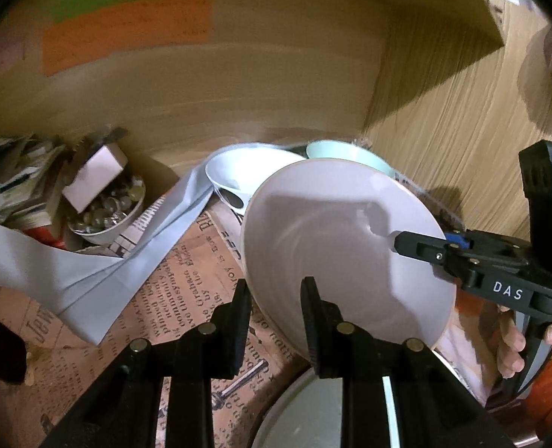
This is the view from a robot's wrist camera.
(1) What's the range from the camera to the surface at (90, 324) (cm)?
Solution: 14.7 cm
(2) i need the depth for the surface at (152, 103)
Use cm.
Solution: 22.1 cm
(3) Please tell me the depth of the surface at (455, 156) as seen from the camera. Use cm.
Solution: 26.9 cm
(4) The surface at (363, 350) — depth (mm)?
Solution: 62 mm
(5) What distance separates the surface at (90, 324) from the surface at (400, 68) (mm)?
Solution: 552 mm
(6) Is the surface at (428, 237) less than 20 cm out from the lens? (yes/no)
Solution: Yes
